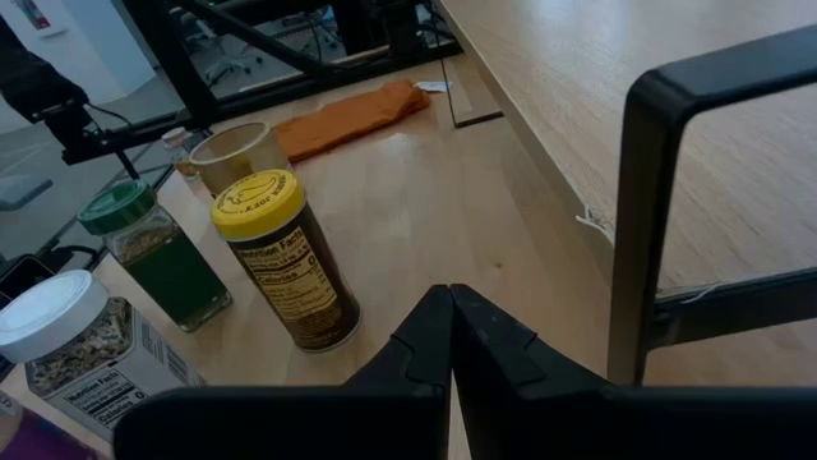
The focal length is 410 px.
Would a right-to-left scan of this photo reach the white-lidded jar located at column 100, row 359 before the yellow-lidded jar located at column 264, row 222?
no

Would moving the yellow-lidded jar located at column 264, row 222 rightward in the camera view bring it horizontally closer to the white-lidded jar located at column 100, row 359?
no

